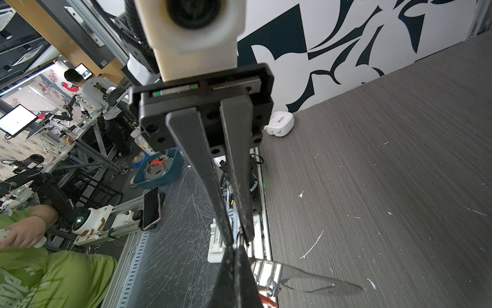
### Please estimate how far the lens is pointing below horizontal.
43°

